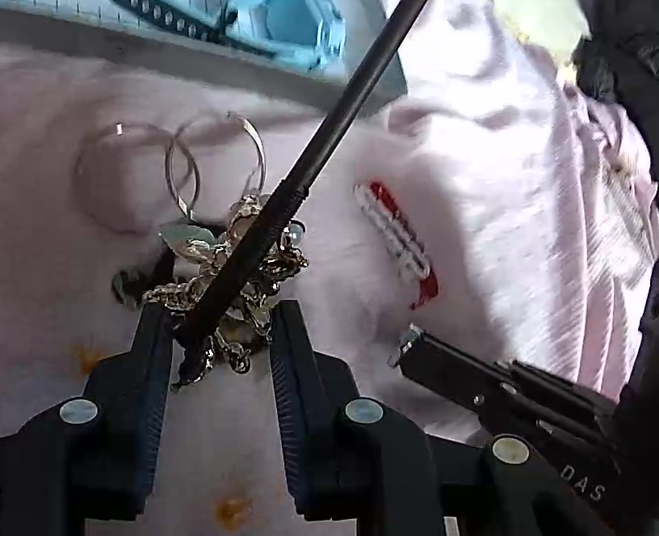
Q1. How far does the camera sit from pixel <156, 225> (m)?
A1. About 0.164 m.

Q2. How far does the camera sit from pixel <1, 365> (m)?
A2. About 0.110 m.

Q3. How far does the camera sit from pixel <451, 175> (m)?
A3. About 0.326 m.

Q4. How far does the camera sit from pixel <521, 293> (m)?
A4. About 0.342 m.

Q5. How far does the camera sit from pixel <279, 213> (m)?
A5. About 0.110 m.

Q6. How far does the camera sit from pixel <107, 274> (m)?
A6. About 0.144 m.

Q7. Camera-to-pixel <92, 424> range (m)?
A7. About 0.071 m.

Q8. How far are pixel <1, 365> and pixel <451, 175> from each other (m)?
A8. About 0.289 m.

